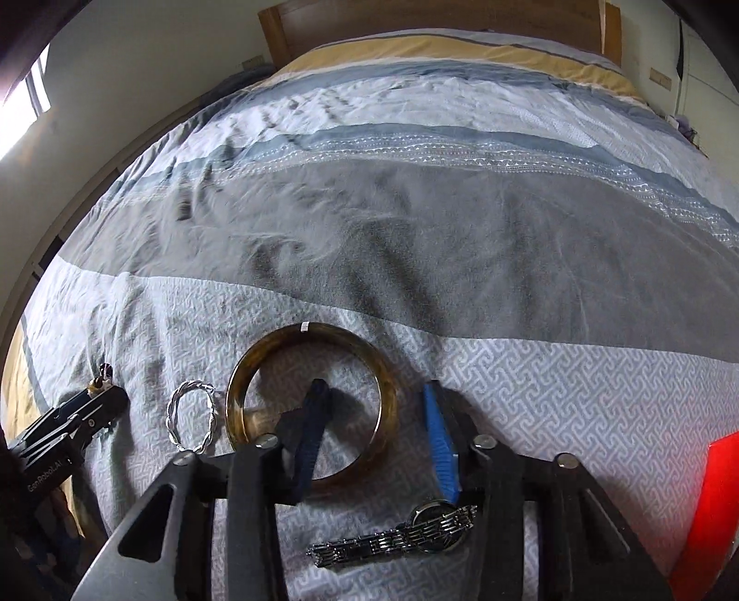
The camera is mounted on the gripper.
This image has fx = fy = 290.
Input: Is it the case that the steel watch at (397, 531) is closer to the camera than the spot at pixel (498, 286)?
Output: Yes
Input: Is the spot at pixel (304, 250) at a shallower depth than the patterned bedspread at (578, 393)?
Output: No
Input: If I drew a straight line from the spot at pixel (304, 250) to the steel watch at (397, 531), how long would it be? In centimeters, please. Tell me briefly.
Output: Around 14.2 cm.
